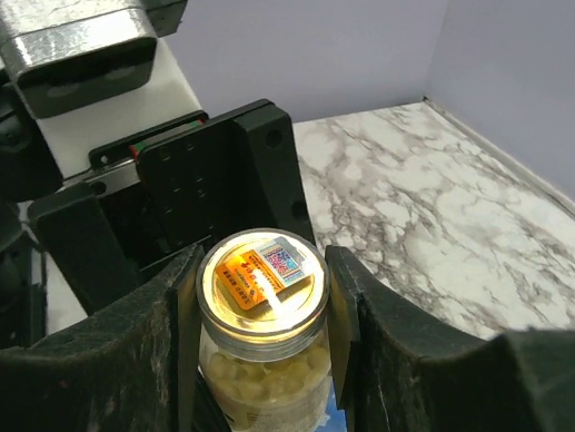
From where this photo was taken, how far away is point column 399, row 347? I'd say 6.4 cm.
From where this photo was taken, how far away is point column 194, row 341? I'd say 12.4 cm.
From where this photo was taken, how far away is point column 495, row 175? I'd say 71.1 cm.
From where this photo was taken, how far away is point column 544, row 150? I'd say 70.2 cm.
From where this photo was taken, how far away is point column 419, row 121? I'd say 82.2 cm.
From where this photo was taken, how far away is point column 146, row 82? I'd say 15.9 cm.
